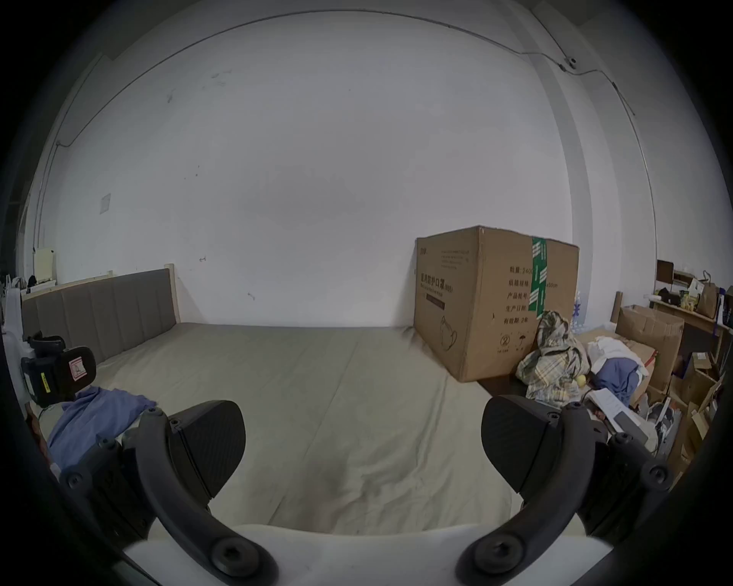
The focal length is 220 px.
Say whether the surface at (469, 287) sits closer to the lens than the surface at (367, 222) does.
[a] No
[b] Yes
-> b
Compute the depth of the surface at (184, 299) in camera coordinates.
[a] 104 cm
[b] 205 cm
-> a
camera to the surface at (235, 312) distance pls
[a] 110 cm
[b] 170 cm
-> a
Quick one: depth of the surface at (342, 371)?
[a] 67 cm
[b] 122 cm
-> a
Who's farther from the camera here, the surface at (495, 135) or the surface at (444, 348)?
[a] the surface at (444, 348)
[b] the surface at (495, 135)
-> b
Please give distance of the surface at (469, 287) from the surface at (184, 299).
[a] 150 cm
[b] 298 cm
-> a
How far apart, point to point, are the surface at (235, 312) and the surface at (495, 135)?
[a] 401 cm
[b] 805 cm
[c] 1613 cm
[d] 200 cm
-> d
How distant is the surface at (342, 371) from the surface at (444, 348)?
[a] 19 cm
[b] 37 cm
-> b
